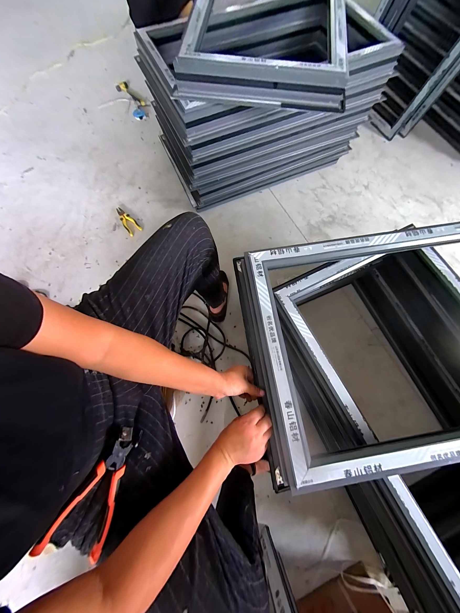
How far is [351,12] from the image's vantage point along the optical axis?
0.80 meters

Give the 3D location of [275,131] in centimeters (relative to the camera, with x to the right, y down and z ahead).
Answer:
(18.8, -71.0, 83.5)

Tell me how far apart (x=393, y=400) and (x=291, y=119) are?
1.21 m

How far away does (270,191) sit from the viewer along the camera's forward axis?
44.99 inches

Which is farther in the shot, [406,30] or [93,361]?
[406,30]

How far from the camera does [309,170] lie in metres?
1.16

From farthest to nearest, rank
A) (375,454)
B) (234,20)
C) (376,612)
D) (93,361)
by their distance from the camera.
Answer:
(234,20), (376,612), (375,454), (93,361)

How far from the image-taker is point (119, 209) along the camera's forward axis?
108.8 cm

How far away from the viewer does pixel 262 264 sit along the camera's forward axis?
0.49 metres

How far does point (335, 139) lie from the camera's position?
3.348ft

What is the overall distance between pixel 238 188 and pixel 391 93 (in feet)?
3.45

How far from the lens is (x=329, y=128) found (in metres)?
0.94

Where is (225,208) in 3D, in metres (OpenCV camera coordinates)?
(-0.019, -0.526, 1.103)

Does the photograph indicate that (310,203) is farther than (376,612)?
Yes

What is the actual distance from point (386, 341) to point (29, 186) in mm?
2007

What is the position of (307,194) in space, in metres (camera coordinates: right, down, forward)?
(0.438, -0.620, 1.130)

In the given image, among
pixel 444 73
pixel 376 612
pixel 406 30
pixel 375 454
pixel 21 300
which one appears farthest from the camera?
pixel 406 30

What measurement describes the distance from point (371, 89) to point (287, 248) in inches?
36.86

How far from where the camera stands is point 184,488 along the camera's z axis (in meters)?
0.34

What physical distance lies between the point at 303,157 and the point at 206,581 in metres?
1.47

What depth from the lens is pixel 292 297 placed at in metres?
0.55

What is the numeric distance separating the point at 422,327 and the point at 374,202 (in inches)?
29.33

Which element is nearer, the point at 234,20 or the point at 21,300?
the point at 21,300
